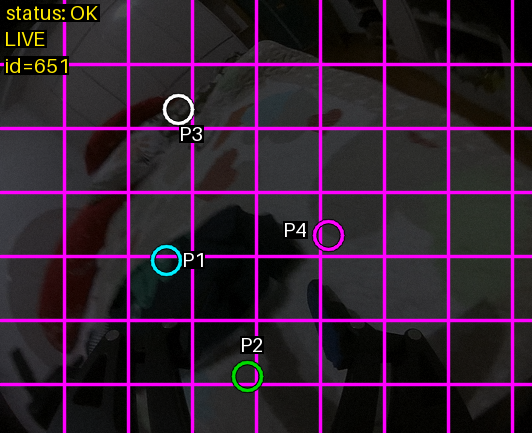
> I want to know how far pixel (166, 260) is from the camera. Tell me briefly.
The camera is 0.218 m from pixel (166, 260).
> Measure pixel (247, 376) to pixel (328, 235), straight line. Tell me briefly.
I'd say 0.122 m.
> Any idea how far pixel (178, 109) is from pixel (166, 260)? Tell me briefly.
Best guess: 0.599 m.
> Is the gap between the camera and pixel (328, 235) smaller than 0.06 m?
No
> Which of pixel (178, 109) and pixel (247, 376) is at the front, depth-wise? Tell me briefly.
It looks like pixel (247, 376) is nearer.
